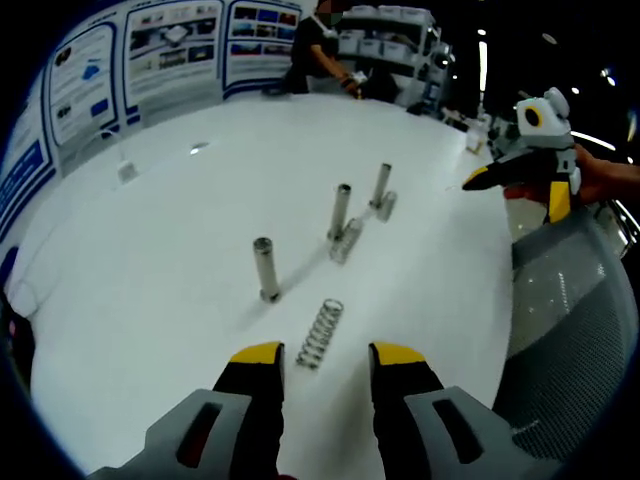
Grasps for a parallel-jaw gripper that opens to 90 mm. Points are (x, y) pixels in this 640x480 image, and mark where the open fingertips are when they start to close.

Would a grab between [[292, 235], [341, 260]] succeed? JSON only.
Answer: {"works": false, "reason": "misses"}

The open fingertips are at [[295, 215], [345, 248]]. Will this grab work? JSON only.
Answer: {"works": false, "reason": "misses"}

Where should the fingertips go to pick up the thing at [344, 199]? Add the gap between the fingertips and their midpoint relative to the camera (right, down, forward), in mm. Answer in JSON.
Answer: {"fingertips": [[316, 202], [367, 226]], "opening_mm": 55, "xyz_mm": [16, -29, 194]}

